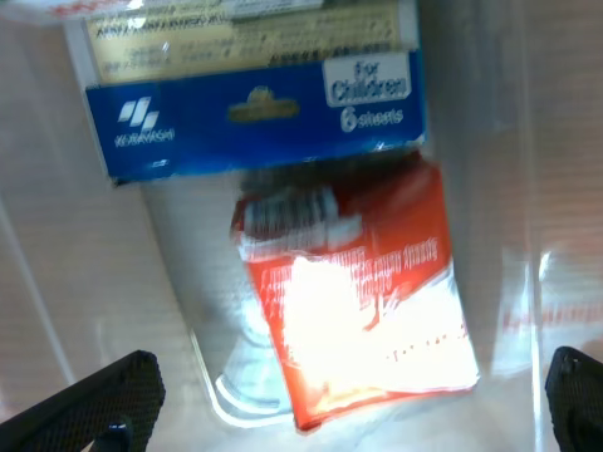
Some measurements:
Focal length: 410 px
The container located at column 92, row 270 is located 12.3 cm from the end effector's fingertips.
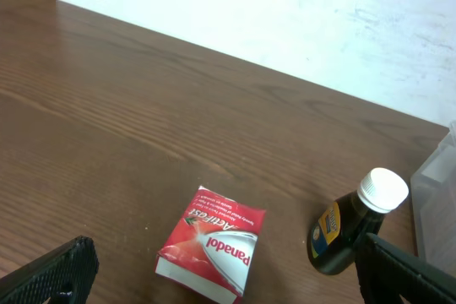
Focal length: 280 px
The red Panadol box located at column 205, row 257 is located 13.1 cm from the end effector's fingertips.
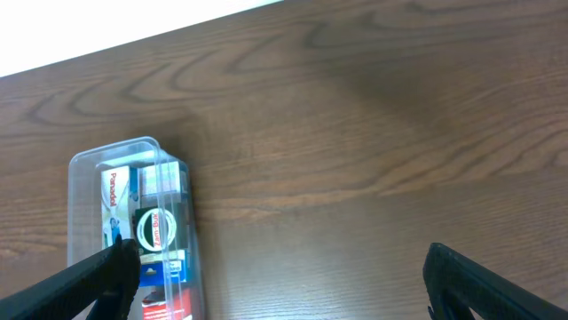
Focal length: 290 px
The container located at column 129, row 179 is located 37.2 cm from the end effector's fingertips.
